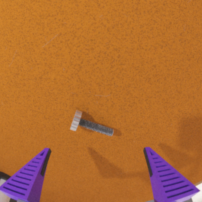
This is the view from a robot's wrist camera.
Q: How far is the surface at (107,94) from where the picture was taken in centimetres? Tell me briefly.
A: It's about 13.8 cm away.
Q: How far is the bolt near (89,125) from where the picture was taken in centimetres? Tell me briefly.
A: It's about 14.1 cm away.
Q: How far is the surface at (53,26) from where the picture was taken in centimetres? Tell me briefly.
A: It's about 10.3 cm away.
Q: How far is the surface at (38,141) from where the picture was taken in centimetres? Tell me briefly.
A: It's about 18.1 cm away.
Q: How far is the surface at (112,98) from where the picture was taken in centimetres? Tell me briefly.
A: It's about 14.1 cm away.
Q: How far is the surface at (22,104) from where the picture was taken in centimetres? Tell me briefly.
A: It's about 14.7 cm away.
